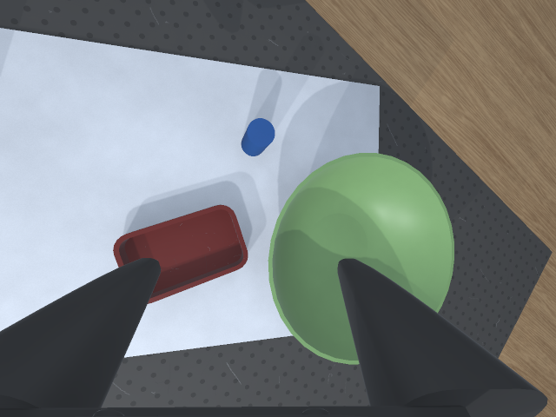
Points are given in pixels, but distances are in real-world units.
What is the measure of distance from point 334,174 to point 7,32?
0.269 meters

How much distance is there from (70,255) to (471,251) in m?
0.415

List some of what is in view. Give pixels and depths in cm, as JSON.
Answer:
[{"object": "cylinder", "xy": [257, 136], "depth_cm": 19.1}, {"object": "tray", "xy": [187, 249], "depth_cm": 21.6}, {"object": "bowl", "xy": [365, 228], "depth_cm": 25.8}]

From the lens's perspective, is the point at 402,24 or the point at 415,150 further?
the point at 402,24

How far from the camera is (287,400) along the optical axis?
0.247 metres

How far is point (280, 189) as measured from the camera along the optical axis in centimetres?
23.9

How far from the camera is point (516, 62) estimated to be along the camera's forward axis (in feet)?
3.773

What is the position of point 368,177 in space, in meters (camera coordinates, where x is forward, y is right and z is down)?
(0.228, 0.083, -0.028)

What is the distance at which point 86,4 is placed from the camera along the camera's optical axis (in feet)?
0.647

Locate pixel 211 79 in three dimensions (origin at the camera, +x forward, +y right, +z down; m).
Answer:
(0.221, -0.059, -0.115)

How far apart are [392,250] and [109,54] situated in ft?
1.014

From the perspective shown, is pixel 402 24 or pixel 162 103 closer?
pixel 162 103

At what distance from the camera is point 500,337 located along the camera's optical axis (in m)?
0.320

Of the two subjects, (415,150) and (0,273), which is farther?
(415,150)

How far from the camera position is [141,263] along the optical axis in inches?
3.62

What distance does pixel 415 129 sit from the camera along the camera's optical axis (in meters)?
0.280

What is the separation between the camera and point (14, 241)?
0.613ft

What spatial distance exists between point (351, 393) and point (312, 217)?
0.645 feet
